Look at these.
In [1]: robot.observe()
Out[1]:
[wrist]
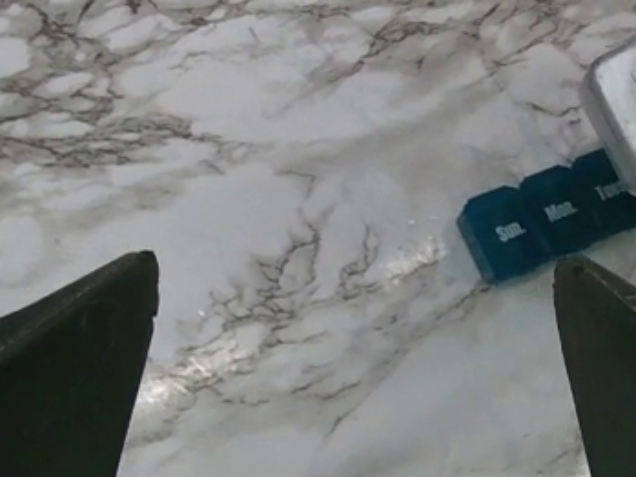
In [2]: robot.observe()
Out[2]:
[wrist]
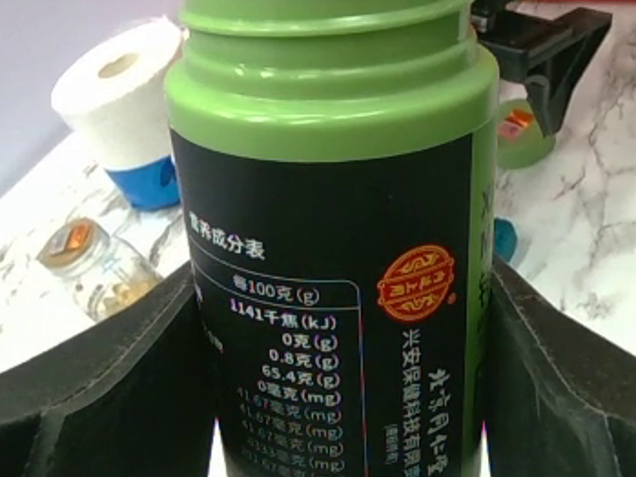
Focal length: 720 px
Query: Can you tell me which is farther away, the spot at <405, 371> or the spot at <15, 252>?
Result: spot at <15, 252>
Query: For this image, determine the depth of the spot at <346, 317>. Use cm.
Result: 10.0
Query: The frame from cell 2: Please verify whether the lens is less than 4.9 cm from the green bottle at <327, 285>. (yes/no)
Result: no
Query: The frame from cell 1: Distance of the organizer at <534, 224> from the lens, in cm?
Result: 31.3
